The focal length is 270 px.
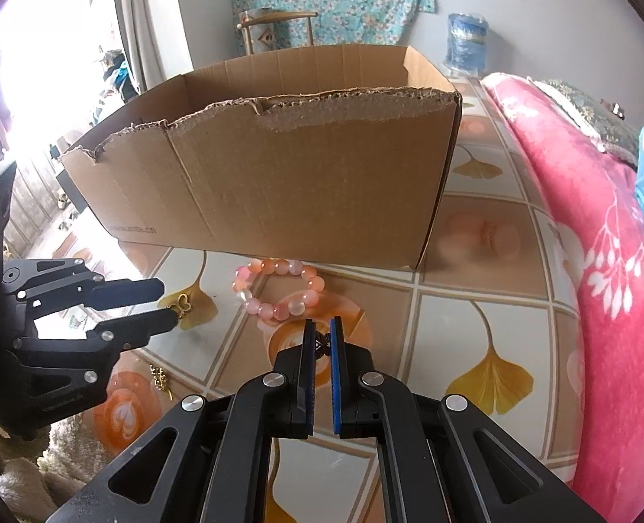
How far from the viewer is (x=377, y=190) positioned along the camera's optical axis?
0.132 meters

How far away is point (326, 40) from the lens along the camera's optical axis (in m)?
1.333

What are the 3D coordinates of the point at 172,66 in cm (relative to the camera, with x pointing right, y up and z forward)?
(-93.8, 120.8, 111.8)

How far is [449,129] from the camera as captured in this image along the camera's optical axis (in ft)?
0.312

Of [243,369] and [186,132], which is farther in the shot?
[243,369]

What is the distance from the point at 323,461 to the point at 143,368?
161 mm

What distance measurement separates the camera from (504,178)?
22.1 centimetres

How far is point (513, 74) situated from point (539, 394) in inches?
76.50

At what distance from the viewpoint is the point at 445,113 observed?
9.0 centimetres

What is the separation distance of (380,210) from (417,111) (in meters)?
0.061

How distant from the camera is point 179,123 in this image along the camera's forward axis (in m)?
0.112

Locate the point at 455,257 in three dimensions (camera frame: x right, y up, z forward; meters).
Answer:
(0.099, 0.003, 0.179)

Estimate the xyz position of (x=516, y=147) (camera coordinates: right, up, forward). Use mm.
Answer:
(258, 153, 259)

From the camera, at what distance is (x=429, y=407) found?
0.218ft

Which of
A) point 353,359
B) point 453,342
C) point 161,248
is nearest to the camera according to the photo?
point 353,359

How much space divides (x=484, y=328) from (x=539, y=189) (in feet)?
0.631

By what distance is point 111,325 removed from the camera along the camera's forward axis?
0.106m

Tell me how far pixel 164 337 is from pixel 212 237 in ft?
0.310

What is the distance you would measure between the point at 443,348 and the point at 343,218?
99mm

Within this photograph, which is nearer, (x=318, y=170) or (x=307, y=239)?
(x=318, y=170)

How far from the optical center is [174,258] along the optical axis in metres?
0.229

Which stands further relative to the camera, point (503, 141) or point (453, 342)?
point (503, 141)

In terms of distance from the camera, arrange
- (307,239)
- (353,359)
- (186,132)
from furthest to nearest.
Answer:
(307,239) > (186,132) > (353,359)
